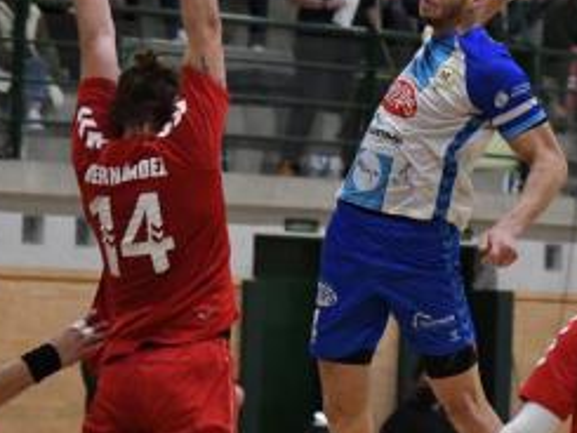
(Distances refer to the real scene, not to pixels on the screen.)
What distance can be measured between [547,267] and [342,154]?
237cm

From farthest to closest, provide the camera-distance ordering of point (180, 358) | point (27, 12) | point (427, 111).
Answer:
point (27, 12), point (427, 111), point (180, 358)

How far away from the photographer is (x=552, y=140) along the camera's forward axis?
11.5 m

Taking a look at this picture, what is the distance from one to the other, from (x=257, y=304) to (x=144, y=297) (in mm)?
12951

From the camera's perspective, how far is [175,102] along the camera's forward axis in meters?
9.55

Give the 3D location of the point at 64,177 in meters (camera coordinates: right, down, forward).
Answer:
(-1.62, -0.28, 21.42)

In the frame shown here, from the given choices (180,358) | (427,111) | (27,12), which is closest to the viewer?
(180,358)

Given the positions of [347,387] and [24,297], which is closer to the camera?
[347,387]

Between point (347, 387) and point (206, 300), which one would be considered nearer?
point (206, 300)

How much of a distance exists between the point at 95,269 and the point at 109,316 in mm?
12151

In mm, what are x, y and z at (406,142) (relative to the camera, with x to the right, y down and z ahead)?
(463, -291, 11567)

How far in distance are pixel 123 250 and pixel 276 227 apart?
1293 centimetres

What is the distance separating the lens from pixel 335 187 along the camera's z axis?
2231 cm

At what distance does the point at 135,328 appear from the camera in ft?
31.2

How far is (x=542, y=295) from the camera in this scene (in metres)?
24.0

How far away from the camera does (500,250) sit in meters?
10.4

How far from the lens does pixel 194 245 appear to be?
950cm

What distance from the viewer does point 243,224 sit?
73.2ft

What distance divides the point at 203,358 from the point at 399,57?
13.1 metres

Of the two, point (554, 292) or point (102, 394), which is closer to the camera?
point (102, 394)

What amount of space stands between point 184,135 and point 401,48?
13048 mm

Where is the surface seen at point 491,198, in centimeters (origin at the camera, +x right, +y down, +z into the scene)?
(158, -14, 2303)

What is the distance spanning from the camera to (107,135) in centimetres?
961
